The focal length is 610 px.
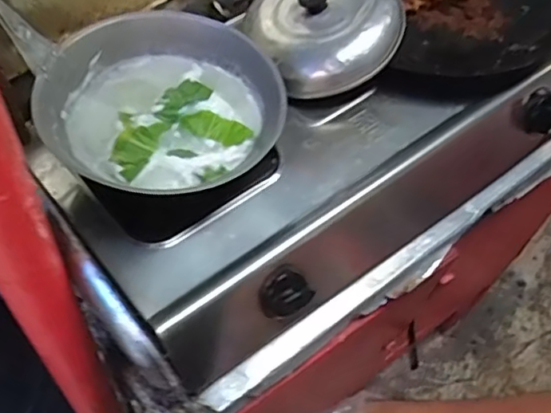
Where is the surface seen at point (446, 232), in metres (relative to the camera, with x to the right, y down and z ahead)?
(0.204, 0.034, 0.775)

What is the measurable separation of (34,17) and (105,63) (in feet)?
0.291

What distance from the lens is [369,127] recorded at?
0.734 meters

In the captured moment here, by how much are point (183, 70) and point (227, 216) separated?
176 millimetres

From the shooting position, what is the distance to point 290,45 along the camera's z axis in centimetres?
72.7

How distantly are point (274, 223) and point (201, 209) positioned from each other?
0.080 meters

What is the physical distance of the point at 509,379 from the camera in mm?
1506

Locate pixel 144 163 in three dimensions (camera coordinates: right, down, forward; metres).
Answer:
(-0.132, -0.042, 0.601)

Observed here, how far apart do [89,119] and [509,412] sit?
488 mm

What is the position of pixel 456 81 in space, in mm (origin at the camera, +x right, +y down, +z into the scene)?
(201, -140, 744)

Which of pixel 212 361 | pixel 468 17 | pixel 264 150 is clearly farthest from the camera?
pixel 468 17

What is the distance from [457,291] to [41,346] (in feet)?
3.545

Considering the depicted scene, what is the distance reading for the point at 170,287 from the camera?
597 mm

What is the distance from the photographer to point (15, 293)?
1.293 ft

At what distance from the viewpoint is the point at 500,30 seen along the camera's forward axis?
795 millimetres

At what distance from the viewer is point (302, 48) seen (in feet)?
2.365

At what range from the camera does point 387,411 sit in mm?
572

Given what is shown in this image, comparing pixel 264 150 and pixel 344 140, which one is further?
pixel 344 140

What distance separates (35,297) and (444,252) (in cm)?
51.8

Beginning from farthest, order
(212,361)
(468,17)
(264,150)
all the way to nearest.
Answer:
1. (468,17)
2. (212,361)
3. (264,150)

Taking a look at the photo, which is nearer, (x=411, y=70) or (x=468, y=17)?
(x=411, y=70)

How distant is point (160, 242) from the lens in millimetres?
621
